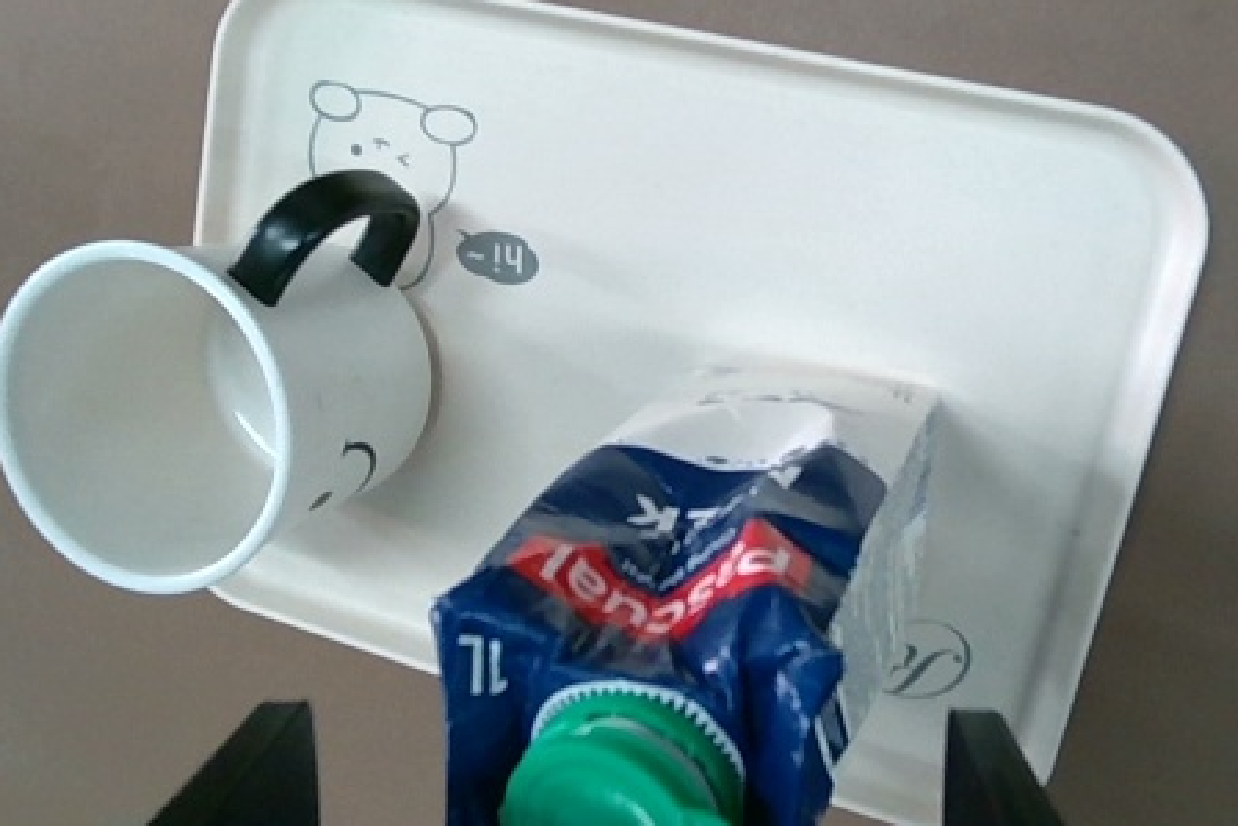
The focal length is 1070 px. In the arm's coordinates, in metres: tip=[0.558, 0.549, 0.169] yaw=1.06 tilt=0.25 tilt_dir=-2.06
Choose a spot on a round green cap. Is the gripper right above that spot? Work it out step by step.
Round green cap: at (623, 810)
Spot straight below the gripper: (641, 735)
Gap right in the image ≈ 0.008 m
Gap up in the image ≈ 0.007 m (as if seen from straight overhead; perspective puts the point's pixel below the landing spot)
Image right, in the arm's axes = (cos(yaw), sin(yaw)) = (cos(1.06), sin(1.06)) = (0.489, 0.872)
Image up, in the arm's axes = (-sin(yaw), cos(yaw)) = (-0.872, 0.489)
Move = gap right × image right + gap up × image up = 0.008 × (0.489, 0.872) + 0.007 × (-0.872, 0.489) = (-0.002, 0.010) m
New position = tip + move = (0.558, 0.549) + (-0.002, 0.010) = (0.556, 0.559) m
Length of the move = √((-0.002)² + 0.010²) = 0.010 m
Lined up (within 0.02 m)? 0.010 < 0.02, so yes
